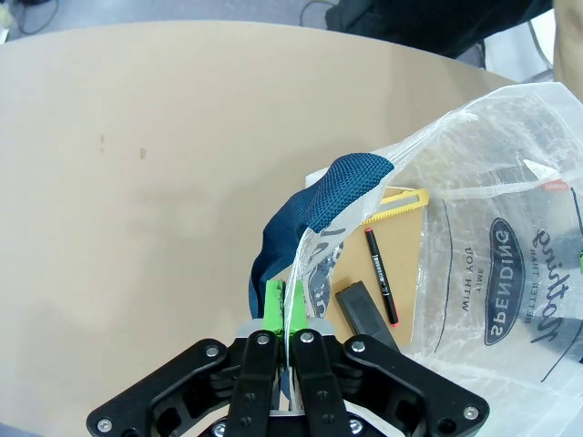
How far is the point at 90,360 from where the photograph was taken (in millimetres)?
341

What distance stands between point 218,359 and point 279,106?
1.150 ft

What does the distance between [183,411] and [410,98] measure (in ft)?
1.524

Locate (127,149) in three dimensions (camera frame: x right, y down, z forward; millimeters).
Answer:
(-194, -88, 355)

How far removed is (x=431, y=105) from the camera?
0.438m

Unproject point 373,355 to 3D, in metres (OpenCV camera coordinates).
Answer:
(0.026, 0.042, 0.097)

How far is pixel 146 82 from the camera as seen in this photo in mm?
359

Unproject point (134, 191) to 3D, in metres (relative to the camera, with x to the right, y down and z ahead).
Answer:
(-0.184, -0.037, 0.357)

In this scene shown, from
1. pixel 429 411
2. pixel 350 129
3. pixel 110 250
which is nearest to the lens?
pixel 429 411

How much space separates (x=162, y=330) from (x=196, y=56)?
13.44 inches

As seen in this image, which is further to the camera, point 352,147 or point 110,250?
point 352,147

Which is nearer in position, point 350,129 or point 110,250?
point 110,250

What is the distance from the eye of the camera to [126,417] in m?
0.068

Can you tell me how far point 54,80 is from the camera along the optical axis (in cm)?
33.1

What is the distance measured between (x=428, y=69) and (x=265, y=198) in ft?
1.057

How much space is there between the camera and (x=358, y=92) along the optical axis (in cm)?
41.4

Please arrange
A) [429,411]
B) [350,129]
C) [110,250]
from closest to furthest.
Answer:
1. [429,411]
2. [110,250]
3. [350,129]

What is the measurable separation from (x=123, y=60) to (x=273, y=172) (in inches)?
9.81

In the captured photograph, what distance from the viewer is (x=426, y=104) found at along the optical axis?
436mm

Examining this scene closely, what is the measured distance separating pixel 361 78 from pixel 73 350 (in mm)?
527

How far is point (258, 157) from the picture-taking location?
387mm

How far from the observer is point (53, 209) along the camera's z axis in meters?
0.334
